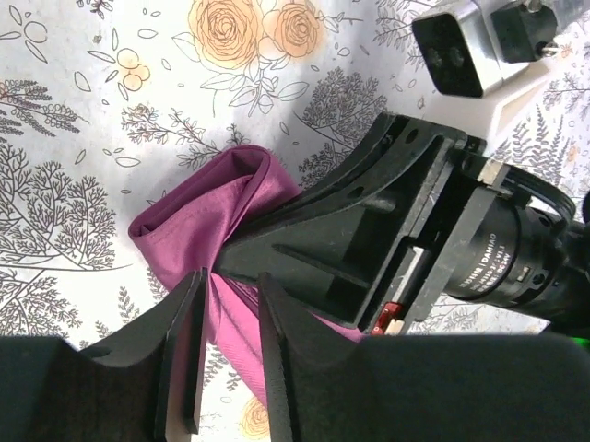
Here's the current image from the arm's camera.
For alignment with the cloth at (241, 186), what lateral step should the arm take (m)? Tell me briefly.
Approximately 0.004 m to the right.

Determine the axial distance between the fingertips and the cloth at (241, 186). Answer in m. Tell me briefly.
That'd be 0.054 m.

